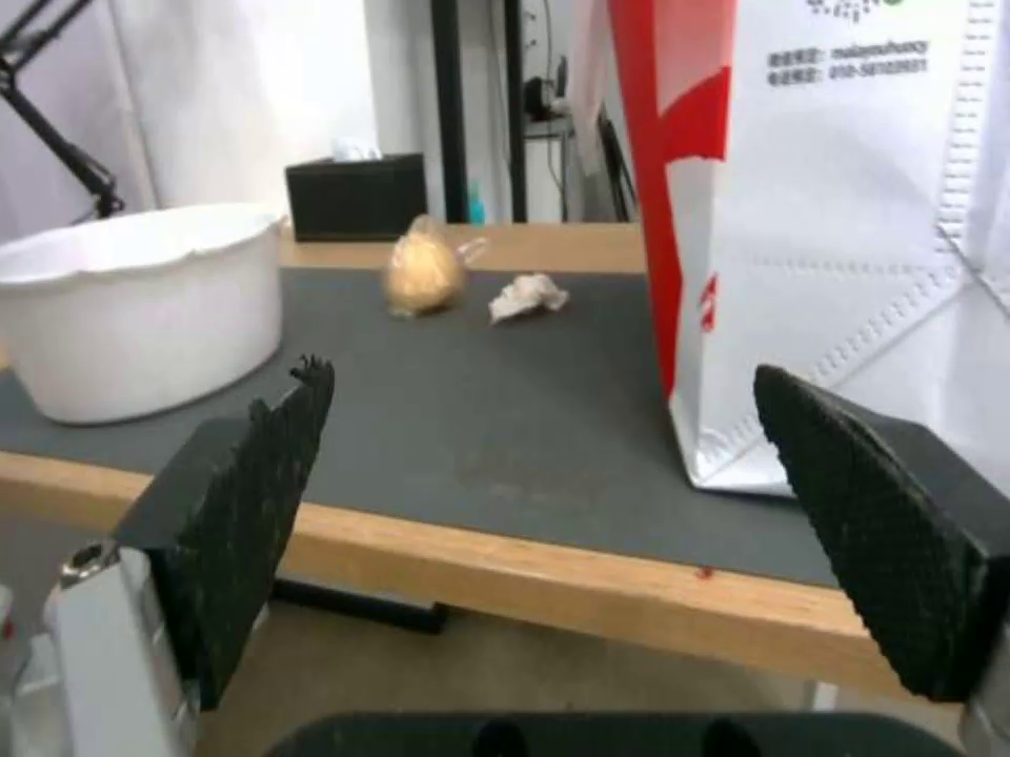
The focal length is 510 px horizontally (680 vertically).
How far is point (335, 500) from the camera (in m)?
0.313
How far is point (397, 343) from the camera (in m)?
0.488
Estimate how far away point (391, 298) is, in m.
0.535
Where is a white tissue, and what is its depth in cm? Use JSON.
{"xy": [530, 292], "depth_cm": 50.7}
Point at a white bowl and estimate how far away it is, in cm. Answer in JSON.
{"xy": [135, 313], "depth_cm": 35.8}
